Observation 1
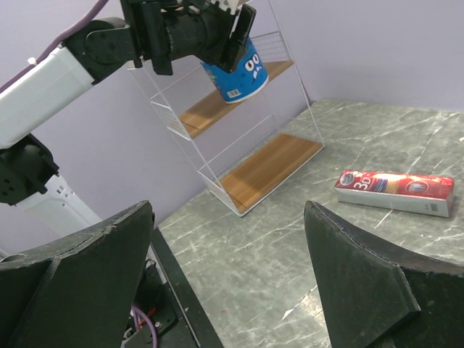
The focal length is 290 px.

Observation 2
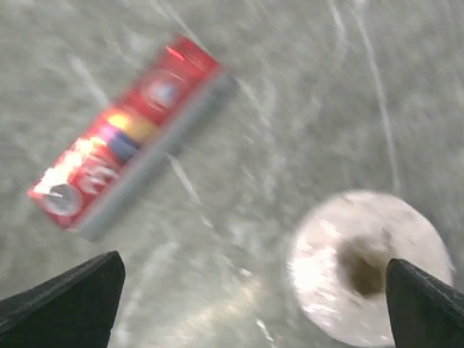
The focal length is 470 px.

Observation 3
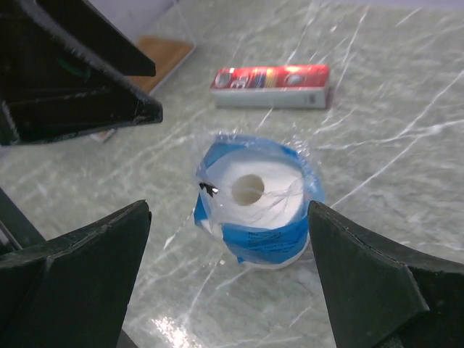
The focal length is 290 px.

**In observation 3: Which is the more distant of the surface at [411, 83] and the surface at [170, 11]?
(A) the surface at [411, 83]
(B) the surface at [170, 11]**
B

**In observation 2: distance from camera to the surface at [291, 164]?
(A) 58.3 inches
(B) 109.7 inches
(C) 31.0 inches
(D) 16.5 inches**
D

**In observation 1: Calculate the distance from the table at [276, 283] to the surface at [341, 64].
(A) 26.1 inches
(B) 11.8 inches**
A

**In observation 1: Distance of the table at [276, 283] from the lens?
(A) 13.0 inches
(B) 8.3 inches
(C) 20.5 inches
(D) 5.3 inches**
C

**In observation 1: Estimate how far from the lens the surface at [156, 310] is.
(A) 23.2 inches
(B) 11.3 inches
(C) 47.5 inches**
A

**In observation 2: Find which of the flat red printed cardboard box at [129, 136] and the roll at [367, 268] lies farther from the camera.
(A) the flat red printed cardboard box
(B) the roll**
A

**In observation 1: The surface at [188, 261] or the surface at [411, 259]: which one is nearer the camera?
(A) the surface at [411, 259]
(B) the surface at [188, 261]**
A

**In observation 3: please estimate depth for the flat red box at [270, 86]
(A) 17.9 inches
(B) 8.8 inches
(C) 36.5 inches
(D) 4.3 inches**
A

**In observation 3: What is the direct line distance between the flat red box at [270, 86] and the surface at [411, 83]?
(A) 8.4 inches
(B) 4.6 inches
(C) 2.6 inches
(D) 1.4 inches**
A

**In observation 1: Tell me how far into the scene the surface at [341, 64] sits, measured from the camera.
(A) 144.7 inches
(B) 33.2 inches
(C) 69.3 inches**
B

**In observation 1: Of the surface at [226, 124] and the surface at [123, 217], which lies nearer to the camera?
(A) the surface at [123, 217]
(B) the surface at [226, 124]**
A

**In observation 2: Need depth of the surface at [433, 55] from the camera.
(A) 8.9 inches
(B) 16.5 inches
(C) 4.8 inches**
B

